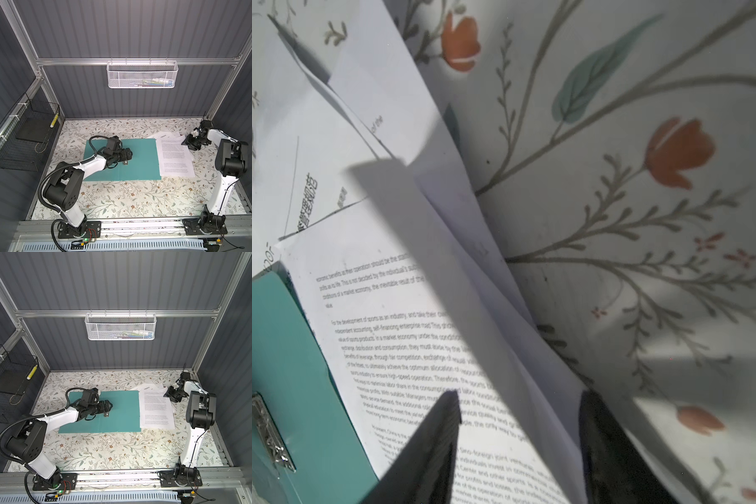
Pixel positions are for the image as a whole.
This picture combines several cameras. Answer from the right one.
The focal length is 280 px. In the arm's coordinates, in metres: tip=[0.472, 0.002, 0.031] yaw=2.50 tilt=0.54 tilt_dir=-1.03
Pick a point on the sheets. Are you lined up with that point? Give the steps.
Sheets: at (392, 328)
Where the gripper would land: (537, 376)
Offset right in the picture ≈ -0.083 m
Offset up in the picture ≈ -0.004 m
Picture right, in the arm's axes = (cos(yaw), sin(yaw)) = (cos(2.50), sin(2.50)) = (-0.801, 0.598)
Picture up, in the arm's axes = (-sin(yaw), cos(yaw)) = (-0.598, -0.801)
Move = offset right * picture right + offset up * picture up = -0.083 * (-0.801, 0.598) + (-0.004) * (-0.598, -0.801) = (0.069, -0.046) m
Goal = tip + move = (0.472, 0.002) + (0.069, -0.046) = (0.541, -0.044) m
Length of the move = sqrt(0.069^2 + (-0.046)^2) = 0.083 m
Lined up (within 0.02 m)? 0.083 >= 0.02, so no
